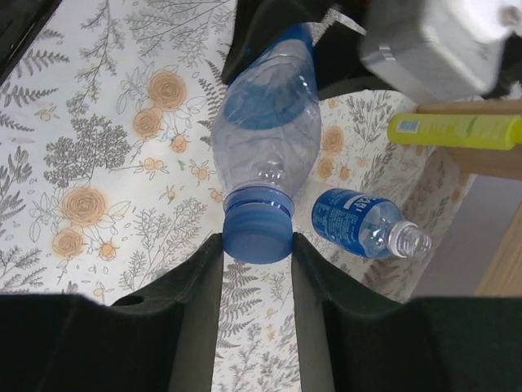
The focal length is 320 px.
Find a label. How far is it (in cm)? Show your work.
Location: (339, 211)
Opposite edges: (335, 243), (354, 191)
Size in pixels = √((354 − 335)² + (243 − 191)²) = 55 px
True size ≈ 5.5 cm
Distance from the camera = focal length × true size / size in pixels = 320 × 5.5 / 55 = 32.0 cm
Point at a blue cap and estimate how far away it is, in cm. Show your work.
Location: (258, 233)
Opposite edges: (257, 263), (258, 186)
Size in pixels = √((258 − 257)² + (263 − 186)²) = 77 px
True size ≈ 3.5 cm
Distance from the camera = focal length × true size / size in pixels = 320 × 3.5 / 77 = 14.5 cm
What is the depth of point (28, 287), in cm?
31.6
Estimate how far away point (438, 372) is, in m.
0.032
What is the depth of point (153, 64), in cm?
32.7
